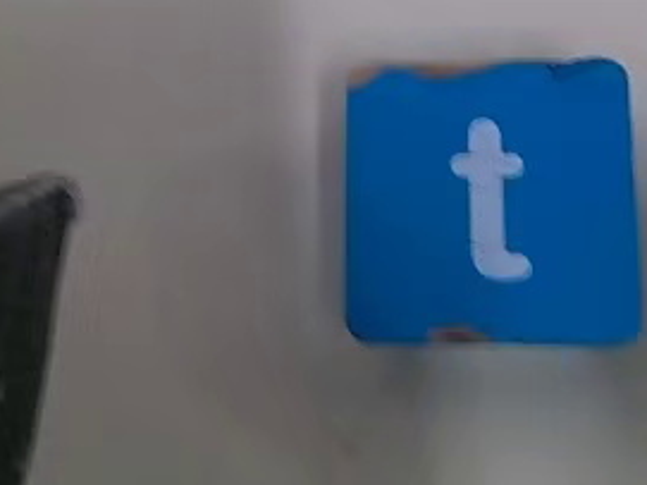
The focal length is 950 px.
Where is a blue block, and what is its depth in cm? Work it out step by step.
Pixel: (493, 199)
Edges: (347, 201), (633, 201)
Apparent span = 633 - 347 = 286 px
Actual span: about 3.0 cm
Distance from the camera = focal length * actual span / apparent span = 950 * 3.0 / 286 = 10.0 cm
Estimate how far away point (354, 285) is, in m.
0.098
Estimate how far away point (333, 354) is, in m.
0.104
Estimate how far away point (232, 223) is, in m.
0.108
